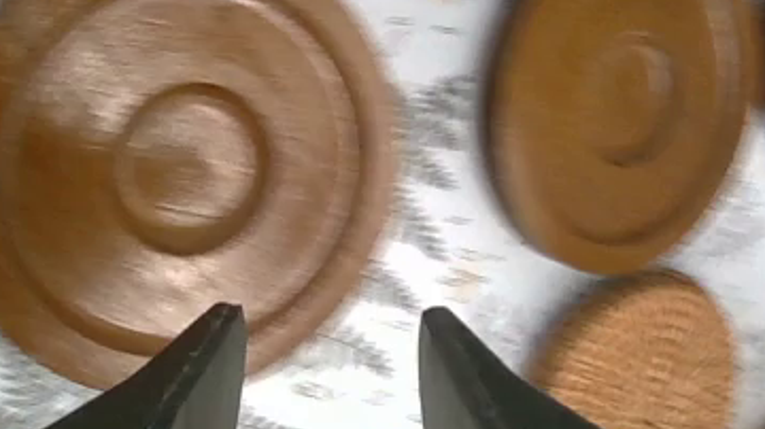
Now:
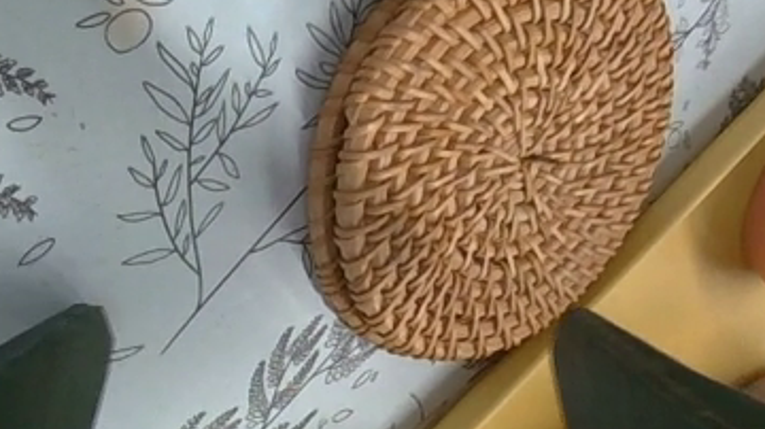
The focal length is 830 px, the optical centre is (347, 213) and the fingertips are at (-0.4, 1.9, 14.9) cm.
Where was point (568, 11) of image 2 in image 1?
[680, 337]
